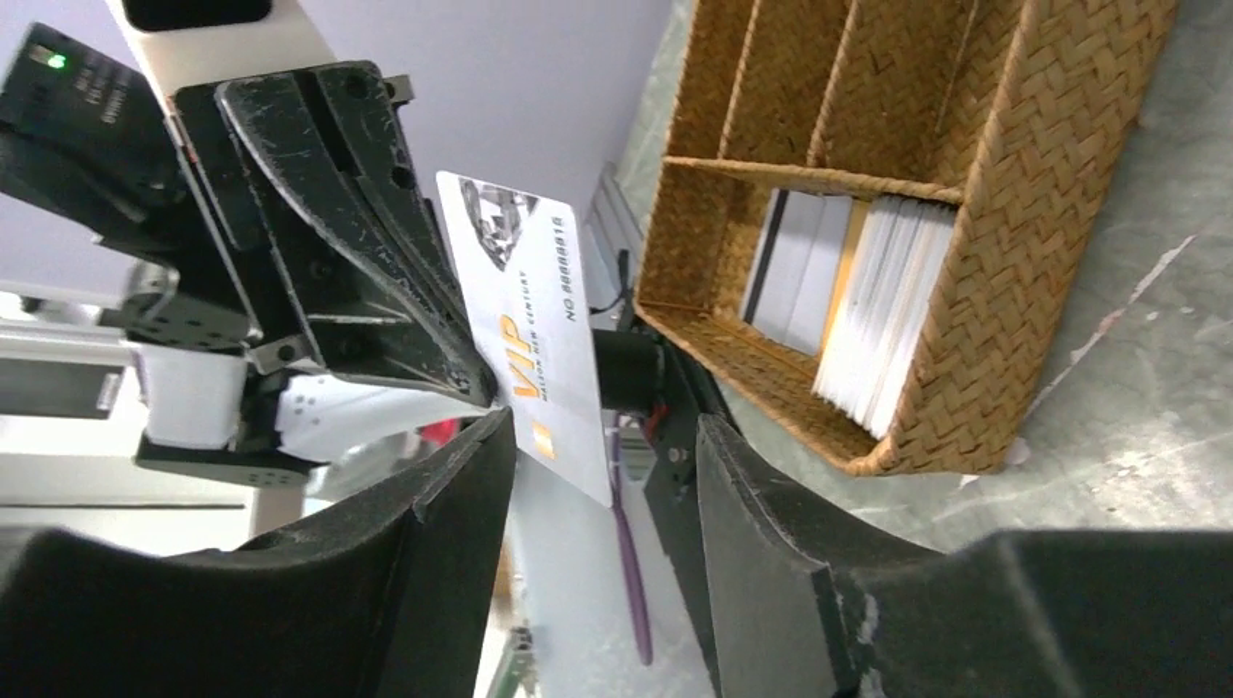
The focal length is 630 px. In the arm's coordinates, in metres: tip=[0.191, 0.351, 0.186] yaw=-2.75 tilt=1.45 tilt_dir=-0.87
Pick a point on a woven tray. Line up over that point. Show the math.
Woven tray: at (1018, 277)
Going straight down, the gripper lands at: (1087, 472)
Error right in the image ≈ 0.016 m (measured parallel to the ground, though from here the point appears left of the landing spot)
Error up in the image ≈ 0.059 m
Image right, in the arm's axes = (cos(yaw), sin(yaw)) = (cos(-2.75), sin(-2.75)) = (-0.924, -0.382)
Image up, in the arm's axes = (-sin(yaw), cos(yaw)) = (0.382, -0.924)
Move = error right × image right + error up × image up = 0.016 × (-0.924, -0.382) + 0.059 × (0.382, -0.924) = (0.008, -0.061) m
Target = tip + move = (0.191, 0.351) + (0.008, -0.061) = (0.199, 0.290) m
Length of the move = √(0.008² + (-0.061)²) = 0.062 m
Lined up to begin with (within 0.02 m)? 0.062 ≥ 0.02, so no
